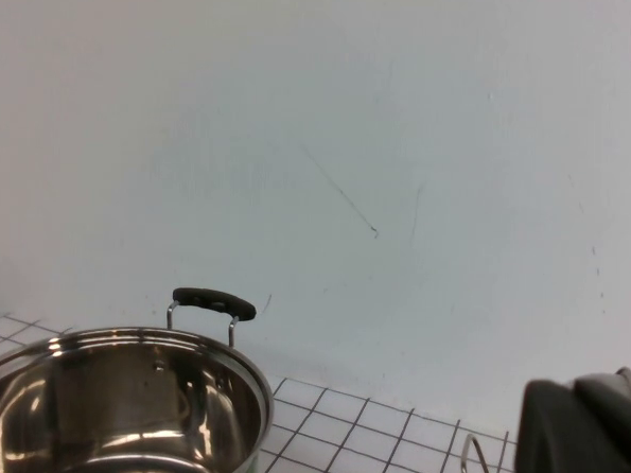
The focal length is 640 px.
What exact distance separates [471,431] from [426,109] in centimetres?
33.4

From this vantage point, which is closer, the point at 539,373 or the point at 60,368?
the point at 60,368

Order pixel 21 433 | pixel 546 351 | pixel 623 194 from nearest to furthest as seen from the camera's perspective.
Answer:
pixel 21 433 → pixel 623 194 → pixel 546 351

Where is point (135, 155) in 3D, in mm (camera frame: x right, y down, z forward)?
(-195, -88, 700)

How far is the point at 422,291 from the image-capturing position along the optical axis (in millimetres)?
638

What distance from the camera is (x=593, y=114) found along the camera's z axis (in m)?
0.539

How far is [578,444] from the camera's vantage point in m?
0.089

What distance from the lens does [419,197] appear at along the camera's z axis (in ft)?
1.999

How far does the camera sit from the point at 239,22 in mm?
615

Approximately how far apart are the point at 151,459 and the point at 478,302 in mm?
332

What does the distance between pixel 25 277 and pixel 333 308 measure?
1.333 feet

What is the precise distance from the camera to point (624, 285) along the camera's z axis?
1.886 ft

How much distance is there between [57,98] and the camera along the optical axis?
70.9 cm

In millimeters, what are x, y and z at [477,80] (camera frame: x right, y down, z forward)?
(139, -134, 560)

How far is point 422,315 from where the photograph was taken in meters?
0.647

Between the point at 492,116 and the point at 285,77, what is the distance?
19.5 cm

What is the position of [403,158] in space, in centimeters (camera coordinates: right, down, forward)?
(8.2, -7.3, 60.2)

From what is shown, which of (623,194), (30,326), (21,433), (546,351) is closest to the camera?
(21,433)

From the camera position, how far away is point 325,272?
667 mm

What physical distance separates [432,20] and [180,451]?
0.425 meters

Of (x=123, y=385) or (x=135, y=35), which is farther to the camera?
(x=135, y=35)

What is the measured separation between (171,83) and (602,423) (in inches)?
24.44
